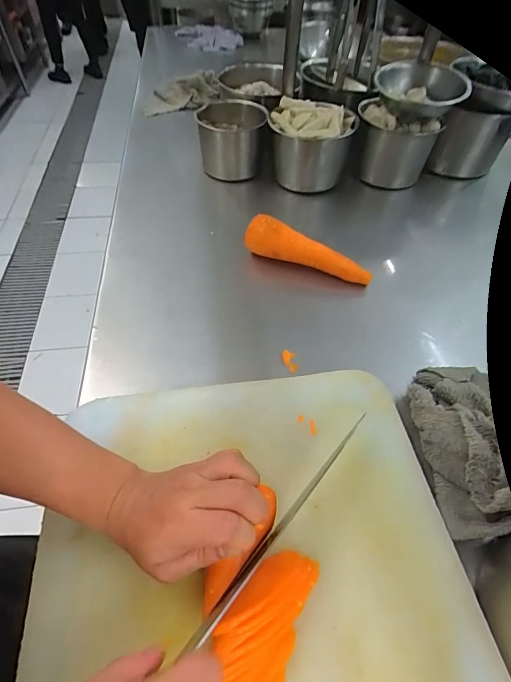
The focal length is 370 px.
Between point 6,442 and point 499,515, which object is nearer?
point 6,442

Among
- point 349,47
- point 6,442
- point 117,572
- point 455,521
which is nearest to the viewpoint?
point 6,442

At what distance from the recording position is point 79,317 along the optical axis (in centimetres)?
155.8

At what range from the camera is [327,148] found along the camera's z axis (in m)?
0.622

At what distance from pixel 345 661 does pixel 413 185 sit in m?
0.749

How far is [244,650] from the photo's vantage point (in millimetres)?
254

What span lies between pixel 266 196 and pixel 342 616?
635 millimetres

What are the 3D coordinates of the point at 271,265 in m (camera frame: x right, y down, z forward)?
(0.025, -0.116, 0.573)

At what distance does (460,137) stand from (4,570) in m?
0.986

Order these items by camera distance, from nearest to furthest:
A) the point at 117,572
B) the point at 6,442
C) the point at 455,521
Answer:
1. the point at 6,442
2. the point at 117,572
3. the point at 455,521

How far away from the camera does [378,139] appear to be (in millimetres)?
680

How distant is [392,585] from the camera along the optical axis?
12.13 inches

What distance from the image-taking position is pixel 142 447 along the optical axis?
0.365m

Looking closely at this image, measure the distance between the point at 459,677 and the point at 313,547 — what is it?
0.128 m

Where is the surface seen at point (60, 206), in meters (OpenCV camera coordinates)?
(-1.052, -0.725, 2.014)

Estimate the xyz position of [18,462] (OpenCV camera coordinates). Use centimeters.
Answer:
(-17.4, 8.9, 27.4)

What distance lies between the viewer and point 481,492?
1.096 ft

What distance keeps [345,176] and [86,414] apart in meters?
0.642

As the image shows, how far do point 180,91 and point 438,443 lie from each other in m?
0.975

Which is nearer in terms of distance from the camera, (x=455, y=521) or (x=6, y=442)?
(x=6, y=442)

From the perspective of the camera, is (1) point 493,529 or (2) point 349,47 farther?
(2) point 349,47

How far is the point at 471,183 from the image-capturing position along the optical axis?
0.750 meters

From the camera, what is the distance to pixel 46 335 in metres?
1.463
